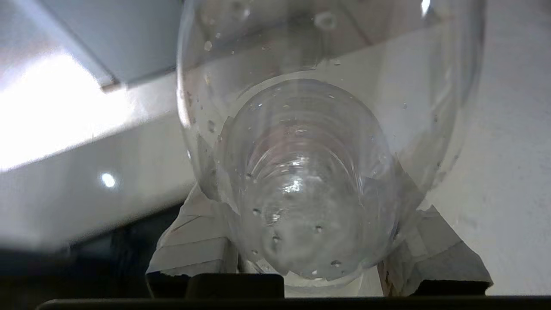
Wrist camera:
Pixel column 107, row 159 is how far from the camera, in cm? 54.8cm
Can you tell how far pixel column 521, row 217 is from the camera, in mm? 401mm
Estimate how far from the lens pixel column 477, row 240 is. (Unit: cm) 39.7cm
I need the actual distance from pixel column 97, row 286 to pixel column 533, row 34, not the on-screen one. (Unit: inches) 35.0in
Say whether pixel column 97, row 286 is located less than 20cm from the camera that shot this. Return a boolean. false
